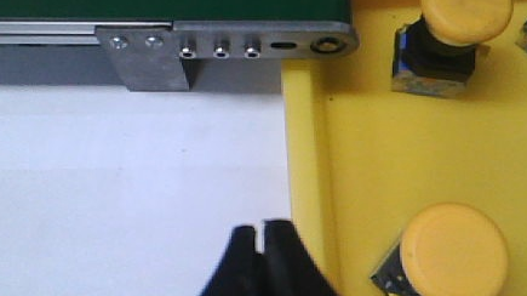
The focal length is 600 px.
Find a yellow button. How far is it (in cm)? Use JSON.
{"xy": [453, 248], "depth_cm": 21.4}
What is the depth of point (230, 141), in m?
0.31
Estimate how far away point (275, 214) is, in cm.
29.7
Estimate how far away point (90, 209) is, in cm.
29.9
